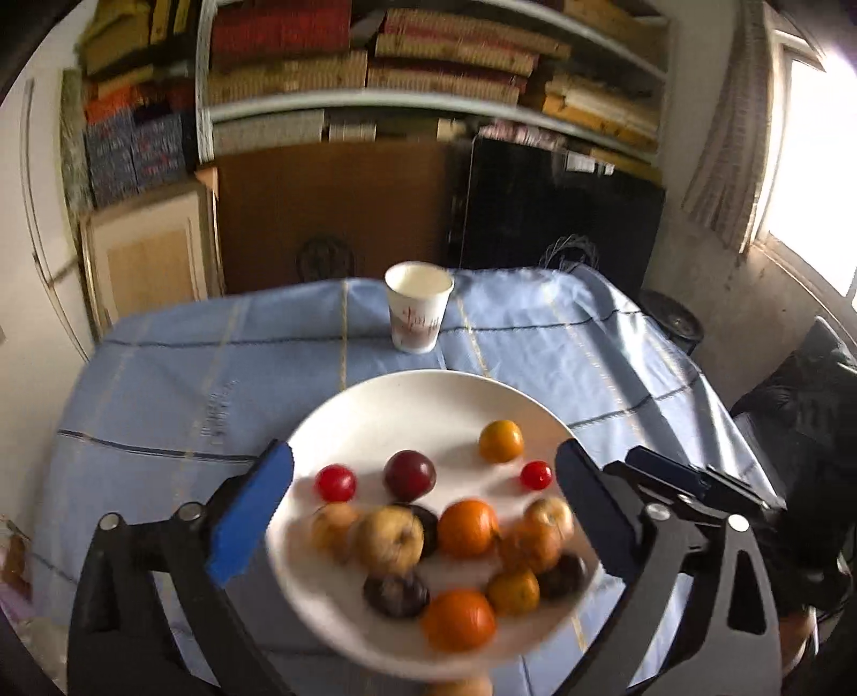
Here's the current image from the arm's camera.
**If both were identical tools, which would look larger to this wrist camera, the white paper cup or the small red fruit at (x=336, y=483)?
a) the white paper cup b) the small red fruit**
b) the small red fruit

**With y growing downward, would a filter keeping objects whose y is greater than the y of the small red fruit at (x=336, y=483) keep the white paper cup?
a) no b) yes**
a) no

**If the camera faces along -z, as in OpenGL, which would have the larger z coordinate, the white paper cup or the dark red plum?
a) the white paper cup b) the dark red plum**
b) the dark red plum

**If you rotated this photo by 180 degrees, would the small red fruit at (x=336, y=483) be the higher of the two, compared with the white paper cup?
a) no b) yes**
b) yes

